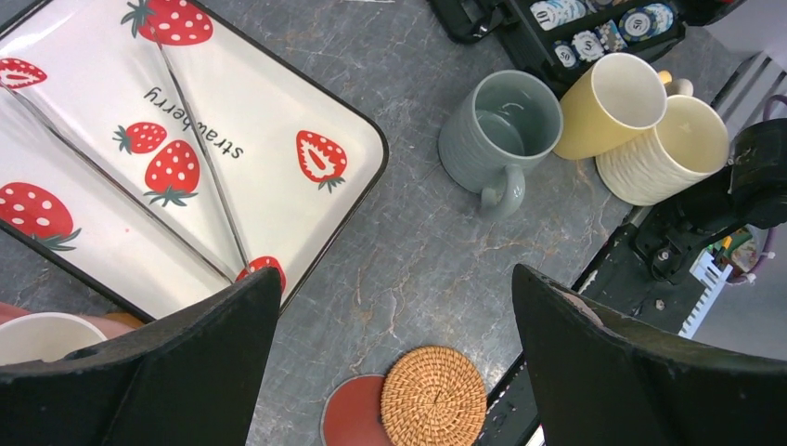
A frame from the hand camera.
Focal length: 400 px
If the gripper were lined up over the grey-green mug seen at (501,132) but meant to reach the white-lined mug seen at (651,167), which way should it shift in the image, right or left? right
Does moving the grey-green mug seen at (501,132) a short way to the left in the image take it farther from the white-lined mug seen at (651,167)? yes
